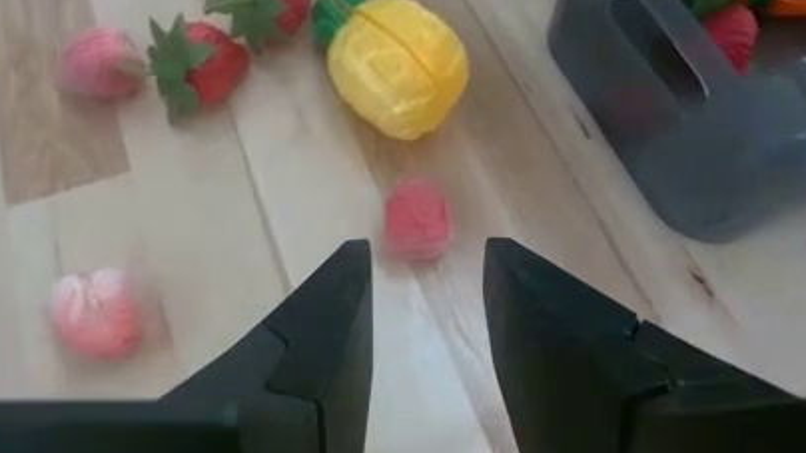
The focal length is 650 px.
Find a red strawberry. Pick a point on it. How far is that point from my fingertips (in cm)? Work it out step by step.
Where the fingertips would meet: pixel (431, 262), depth ≈ 10.9 cm
Red strawberry: pixel (731, 24), depth ≈ 27.5 cm
Ahead = object depth - fingertip depth = 27.5 - 10.9 = 16.6 cm
Right of the fingertips ≈ 14.4 cm
Down from the fingertips ≈ -7.3 cm
Straight-line distance = √(ahead² + right² + down²) = √(16.6² + 14.4² + (-7.3)²) = 23.2 cm
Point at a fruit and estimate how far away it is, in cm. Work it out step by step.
Location: (394, 48)
Opposite edges: (342, 96), (428, 10)
Size in pixels = √((428 - 342)² + (96 - 10)²) = 122 px
True size ≈ 4.6 cm
Depth = focal length × true size / size in pixels = 650 × 4.6 / 122 = 24.5 cm
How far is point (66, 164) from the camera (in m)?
0.250
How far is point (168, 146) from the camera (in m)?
0.257
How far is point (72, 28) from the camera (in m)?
0.282
